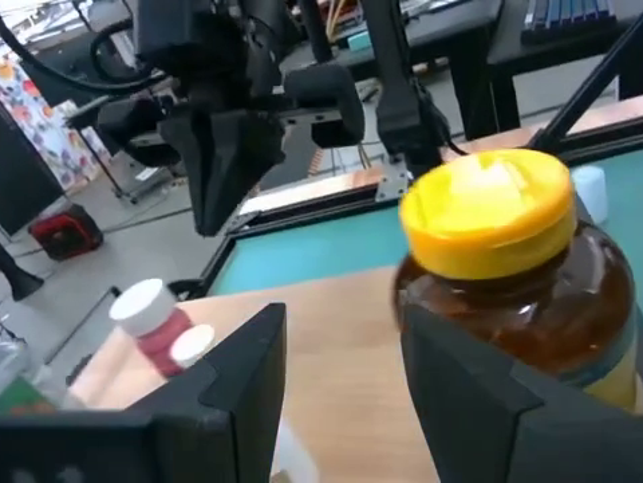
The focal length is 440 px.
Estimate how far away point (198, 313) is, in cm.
38.5
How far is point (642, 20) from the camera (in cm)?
48.4
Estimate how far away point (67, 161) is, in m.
4.694
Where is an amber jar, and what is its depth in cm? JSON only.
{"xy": [503, 269], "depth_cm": 11.1}
